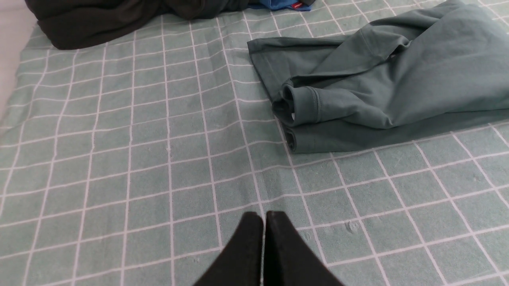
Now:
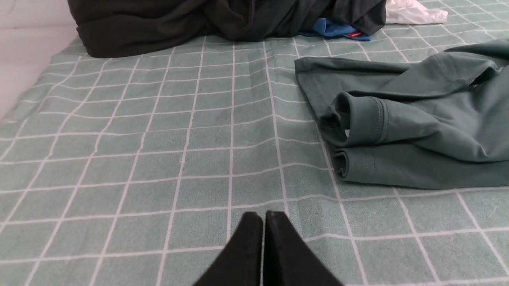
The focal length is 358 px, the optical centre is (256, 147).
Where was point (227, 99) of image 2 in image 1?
[194, 85]
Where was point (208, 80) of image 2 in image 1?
[174, 65]
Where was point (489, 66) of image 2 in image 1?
[399, 44]
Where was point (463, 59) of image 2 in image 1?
[382, 34]
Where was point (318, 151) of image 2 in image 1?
[274, 127]
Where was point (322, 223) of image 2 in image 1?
[281, 186]
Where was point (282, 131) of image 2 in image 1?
[244, 113]
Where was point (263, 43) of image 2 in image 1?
[217, 20]
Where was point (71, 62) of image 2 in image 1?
[41, 58]
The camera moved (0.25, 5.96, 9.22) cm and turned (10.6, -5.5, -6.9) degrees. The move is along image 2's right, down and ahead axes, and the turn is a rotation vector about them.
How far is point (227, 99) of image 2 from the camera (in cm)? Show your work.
In image 1: (194, 85)
Lens distortion: small
With the camera's turn undone = (194, 85) rotated by (-10.6, 5.5, 6.9) degrees = (233, 147)
Parallax in y = 147 − 99 = 48 px
Pixels from centre = 147 − 147 = 0 px
Depth = (focal length × move down − pixels from centre × move ahead) / parallax = (358 × 5.96 − 0 × 9.22) / 48 = (2133.68 − 0) / 48 = 2133.68 / 48 = 44.5 cm
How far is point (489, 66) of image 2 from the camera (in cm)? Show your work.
In image 1: (399, 44)
Lens distortion: small
With the camera's turn undone = (399, 44) rotated by (-10.6, 5.5, 6.9) degrees = (443, 130)
Parallax in y = 130 − 66 = 64 px
Pixels from centre = 130 − 147 = -17 px
Depth = (focal length × move down − pixels from centre × move ahead) / parallax = (358 × 5.96 − (-17) × 9.22) / 64 = (2133.68 − (-156.74)) / 64 = 2290.42 / 64 = 35.8 cm
